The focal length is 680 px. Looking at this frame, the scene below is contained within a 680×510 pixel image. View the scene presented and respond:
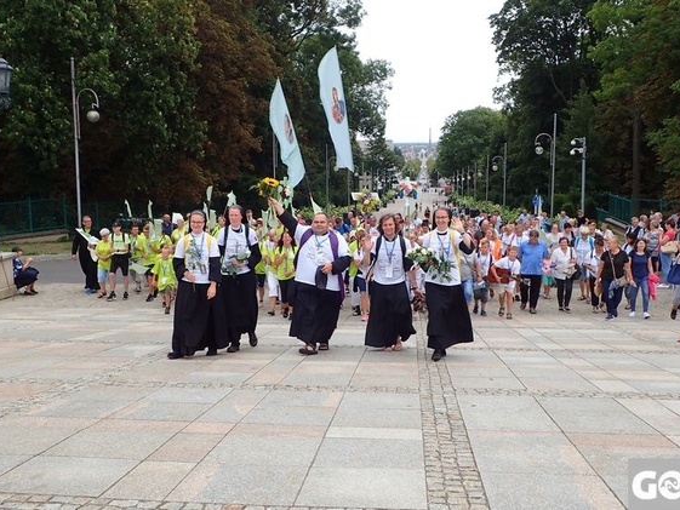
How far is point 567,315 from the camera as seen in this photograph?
1376 cm

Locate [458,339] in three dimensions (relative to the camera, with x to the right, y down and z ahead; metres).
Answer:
(1.44, 1.03, 8.23)

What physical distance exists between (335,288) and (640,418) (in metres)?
4.05

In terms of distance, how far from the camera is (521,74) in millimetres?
54516

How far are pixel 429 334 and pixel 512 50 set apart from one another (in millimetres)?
49491

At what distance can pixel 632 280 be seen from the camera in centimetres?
1308

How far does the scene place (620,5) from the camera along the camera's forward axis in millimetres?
39349

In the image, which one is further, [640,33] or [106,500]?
[640,33]

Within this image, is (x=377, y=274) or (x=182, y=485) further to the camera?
(x=377, y=274)

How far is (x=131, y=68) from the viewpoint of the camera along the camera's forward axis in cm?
2893

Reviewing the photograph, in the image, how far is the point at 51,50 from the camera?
2692 centimetres

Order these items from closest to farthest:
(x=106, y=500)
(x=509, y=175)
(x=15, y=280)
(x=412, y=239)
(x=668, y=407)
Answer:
(x=106, y=500)
(x=668, y=407)
(x=412, y=239)
(x=15, y=280)
(x=509, y=175)

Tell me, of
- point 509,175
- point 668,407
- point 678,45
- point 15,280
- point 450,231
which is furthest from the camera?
point 509,175

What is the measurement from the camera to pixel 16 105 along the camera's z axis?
85.4 ft

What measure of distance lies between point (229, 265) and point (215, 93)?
26.3m

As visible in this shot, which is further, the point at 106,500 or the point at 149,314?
the point at 149,314

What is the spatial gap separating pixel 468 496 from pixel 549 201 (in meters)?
45.3

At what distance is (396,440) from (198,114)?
29991mm

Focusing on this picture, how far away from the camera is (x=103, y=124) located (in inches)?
1152

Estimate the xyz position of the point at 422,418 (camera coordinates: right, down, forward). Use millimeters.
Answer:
(684, 1360, 5635)

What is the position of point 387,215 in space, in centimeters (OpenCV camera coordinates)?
(62, -53, 891)

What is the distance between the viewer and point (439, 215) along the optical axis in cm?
852

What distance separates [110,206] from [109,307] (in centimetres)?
1953
